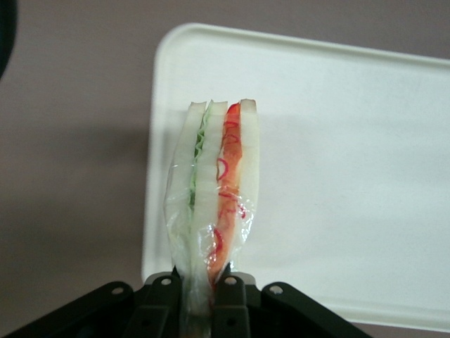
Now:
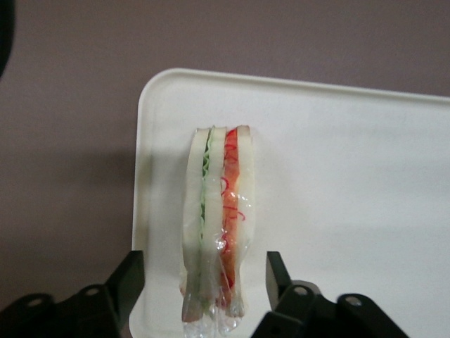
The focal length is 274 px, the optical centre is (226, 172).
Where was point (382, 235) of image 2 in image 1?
[387, 198]
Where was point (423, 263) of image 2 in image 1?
[423, 225]
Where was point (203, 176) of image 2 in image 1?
moved
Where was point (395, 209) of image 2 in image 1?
[401, 173]
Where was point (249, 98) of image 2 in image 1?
[266, 57]
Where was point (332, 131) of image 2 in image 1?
[346, 93]
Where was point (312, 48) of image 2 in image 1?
[331, 6]
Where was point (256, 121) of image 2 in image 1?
[271, 81]
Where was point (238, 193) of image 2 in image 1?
moved
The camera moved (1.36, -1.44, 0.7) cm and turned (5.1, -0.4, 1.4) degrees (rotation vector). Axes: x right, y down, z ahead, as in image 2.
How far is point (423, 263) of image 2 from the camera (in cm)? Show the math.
In image 1: (423, 225)
Lens distortion: small
Without the rotation = (423, 225) rotated by (-5.1, 0.4, -1.4) degrees = (432, 246)
Shift in y = 246 - 263 = -17 px
Pixels from centre = 246 - 172 = 74 px
Depth = (focal length * move down - pixels from centre * move ahead) / shift = (274 * (-1.44) - 74 * 0.7) / (-17) = (-394.56 - 51.8) / (-17) = -446.36 / (-17) = 26.3 cm
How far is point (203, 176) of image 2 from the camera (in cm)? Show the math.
In image 1: it moved, so can't triangulate
Depth by eye ~ 18.5 cm
